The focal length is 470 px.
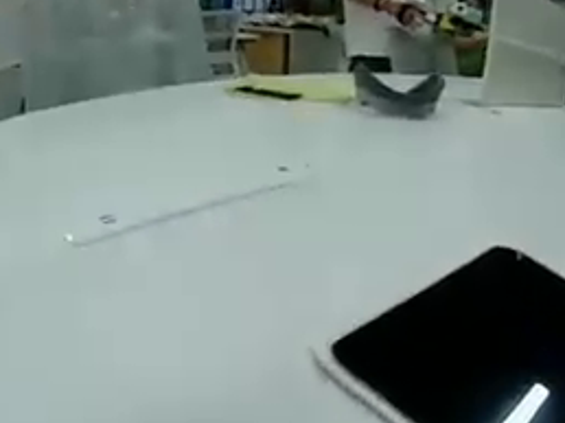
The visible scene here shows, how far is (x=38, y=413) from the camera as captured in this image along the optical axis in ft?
0.619

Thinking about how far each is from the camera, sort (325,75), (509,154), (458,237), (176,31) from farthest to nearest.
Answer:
(325,75)
(176,31)
(509,154)
(458,237)

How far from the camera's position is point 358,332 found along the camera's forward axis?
255 mm

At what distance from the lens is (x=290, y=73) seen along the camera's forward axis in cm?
475.1

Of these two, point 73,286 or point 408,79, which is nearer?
point 73,286

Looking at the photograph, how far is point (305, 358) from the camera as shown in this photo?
0.239m

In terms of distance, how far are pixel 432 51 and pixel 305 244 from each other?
1.525 m

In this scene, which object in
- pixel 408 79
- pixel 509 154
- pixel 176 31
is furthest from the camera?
pixel 408 79

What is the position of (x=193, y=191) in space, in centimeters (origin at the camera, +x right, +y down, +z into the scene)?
(-8.4, -2.0, 43.9)

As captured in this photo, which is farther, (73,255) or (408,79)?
(408,79)

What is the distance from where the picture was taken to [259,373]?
8.95 inches

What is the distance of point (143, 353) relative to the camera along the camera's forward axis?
234mm

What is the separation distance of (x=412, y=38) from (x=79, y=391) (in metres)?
1.659

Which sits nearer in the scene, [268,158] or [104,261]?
[104,261]

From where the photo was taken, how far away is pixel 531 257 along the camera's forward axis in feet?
1.167

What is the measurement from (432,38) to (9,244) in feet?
5.381

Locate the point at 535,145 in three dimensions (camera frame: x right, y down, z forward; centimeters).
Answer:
(47.3, -14.5, 77.9)

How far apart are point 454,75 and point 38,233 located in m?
1.728

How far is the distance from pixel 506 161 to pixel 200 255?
1.689 ft

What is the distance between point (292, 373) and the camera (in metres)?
0.229

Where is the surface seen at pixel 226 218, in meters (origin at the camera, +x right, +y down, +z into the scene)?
(-0.047, 0.005, 0.389)

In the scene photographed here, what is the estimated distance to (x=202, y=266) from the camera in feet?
1.042

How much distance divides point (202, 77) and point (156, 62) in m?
0.128
